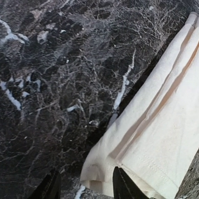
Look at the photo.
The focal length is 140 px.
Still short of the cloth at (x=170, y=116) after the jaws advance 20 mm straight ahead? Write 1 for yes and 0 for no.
1
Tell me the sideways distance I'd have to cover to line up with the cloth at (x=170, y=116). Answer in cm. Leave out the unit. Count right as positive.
7.3
